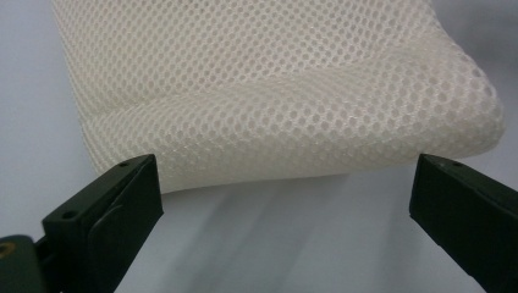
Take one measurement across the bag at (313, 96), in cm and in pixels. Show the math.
Real span: about 17.5 cm
Edge pixels: (75, 96), (496, 96)
Span in pixels = 496 - 75 = 421 px
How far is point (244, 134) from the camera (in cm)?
9.8
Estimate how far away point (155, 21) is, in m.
0.13
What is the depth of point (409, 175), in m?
0.17
